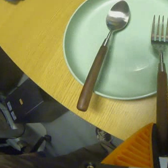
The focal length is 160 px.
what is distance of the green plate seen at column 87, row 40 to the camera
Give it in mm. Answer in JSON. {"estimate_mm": 265}
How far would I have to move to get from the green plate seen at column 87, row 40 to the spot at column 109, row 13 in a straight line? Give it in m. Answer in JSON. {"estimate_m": 0.064}
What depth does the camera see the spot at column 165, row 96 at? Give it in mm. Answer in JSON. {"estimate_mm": 145}
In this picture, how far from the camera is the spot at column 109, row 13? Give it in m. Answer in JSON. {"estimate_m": 0.246}
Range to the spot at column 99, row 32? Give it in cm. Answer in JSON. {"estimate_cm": 25.9}
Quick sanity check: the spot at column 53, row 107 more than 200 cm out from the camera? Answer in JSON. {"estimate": false}
